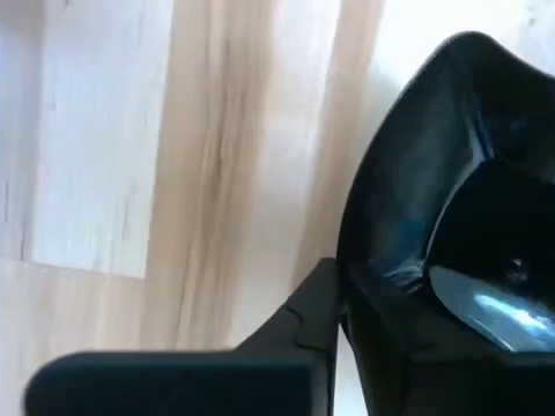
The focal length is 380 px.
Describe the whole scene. A glossy black dish with curved sides sits at the right on a light wooden surface made of pale and tan pieces. Dark gripper fingers reach in from the bottom edge and meet near the rim of the dish.
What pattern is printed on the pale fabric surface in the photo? The pale surface isn't printed fabric; it looks like wood with a natural grain.
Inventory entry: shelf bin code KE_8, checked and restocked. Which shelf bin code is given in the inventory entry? KE_8
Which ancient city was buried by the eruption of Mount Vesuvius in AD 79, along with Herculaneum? The city of Pompeii was buried by that eruption.
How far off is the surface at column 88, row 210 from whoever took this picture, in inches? 4.5 inches, roughly.
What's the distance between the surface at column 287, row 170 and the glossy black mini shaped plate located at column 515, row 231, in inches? It's about 2.7 inches.
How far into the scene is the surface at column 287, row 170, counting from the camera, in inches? The camera is 4.3 inches from the surface at column 287, row 170.
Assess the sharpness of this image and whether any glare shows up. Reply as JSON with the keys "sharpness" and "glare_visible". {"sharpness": "soft, somewhat blurry", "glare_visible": true}
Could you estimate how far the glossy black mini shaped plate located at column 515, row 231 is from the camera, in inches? 4.1 inches or so.
